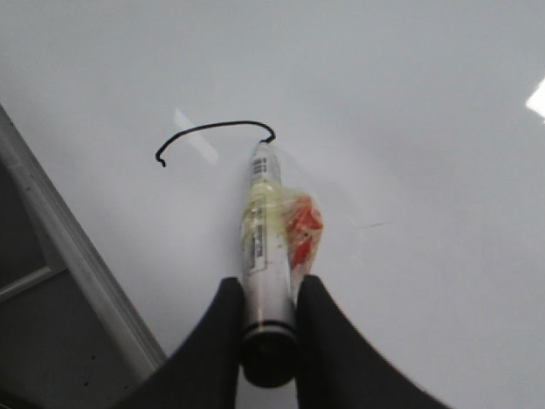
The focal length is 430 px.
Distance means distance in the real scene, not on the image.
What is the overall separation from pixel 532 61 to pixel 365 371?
0.172 metres

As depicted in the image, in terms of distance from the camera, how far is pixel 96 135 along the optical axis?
259 millimetres

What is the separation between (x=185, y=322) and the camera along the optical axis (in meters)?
0.227

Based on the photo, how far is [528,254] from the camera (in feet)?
0.581

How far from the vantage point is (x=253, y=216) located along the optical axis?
0.457ft

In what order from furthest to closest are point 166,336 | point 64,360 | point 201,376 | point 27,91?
point 64,360 → point 27,91 → point 166,336 → point 201,376

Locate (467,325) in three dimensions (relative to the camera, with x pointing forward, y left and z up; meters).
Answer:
(0.183, -0.082, -0.051)

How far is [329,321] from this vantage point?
0.296 feet

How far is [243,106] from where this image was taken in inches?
8.98

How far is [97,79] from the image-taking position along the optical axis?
263mm

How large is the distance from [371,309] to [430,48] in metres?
0.124

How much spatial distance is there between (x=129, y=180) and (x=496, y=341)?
20.0 cm

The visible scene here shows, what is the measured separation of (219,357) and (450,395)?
5.74 inches

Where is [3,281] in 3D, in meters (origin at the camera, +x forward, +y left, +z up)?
(1.065, 0.657, -0.189)

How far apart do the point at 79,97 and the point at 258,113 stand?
0.121m

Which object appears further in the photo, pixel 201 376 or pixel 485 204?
pixel 485 204

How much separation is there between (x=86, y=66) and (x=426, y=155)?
0.687 feet

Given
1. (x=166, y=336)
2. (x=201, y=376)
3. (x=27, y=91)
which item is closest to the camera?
(x=201, y=376)

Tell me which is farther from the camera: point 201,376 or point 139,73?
point 139,73

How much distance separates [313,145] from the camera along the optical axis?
0.213m

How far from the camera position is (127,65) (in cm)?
25.6

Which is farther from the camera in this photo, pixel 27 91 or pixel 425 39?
pixel 27 91

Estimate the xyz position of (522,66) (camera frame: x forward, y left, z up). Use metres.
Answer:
(0.184, -0.108, 0.059)
